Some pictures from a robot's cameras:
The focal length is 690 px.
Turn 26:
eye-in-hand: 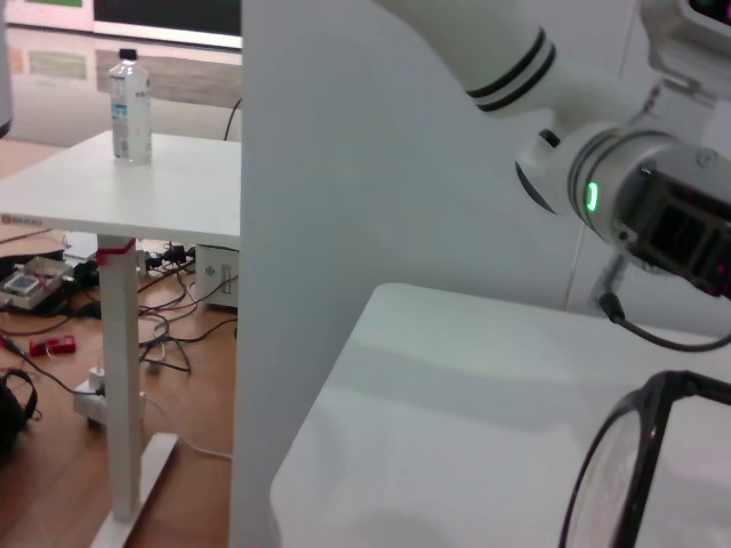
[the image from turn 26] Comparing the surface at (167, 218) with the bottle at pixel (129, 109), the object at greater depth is the bottle at pixel (129, 109).
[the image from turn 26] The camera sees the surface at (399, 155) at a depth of 71.4 centimeters.
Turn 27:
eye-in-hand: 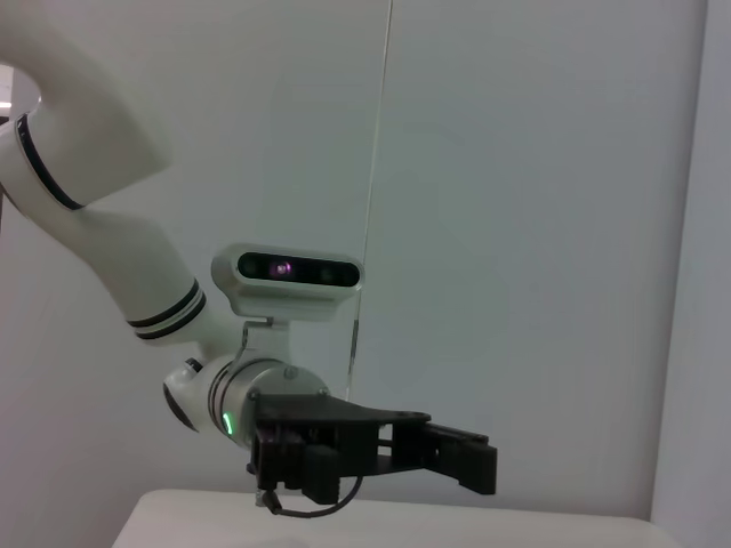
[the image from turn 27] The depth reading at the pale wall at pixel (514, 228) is 78.6 centimeters.
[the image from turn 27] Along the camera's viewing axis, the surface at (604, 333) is 80.7 centimeters out.
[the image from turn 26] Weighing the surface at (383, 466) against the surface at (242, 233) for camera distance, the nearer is the surface at (383, 466).
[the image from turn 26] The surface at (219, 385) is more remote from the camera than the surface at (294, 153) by 62.4 centimeters.
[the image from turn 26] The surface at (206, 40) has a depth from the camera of 371.5 centimeters.
